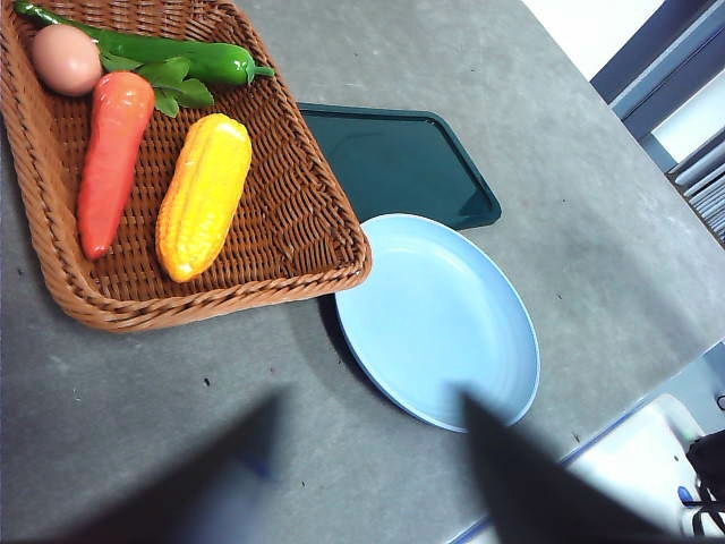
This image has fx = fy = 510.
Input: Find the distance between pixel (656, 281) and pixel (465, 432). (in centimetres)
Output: 70.7
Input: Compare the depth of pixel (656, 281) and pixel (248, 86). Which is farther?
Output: pixel (656, 281)
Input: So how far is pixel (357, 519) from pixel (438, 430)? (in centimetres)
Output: 9.7
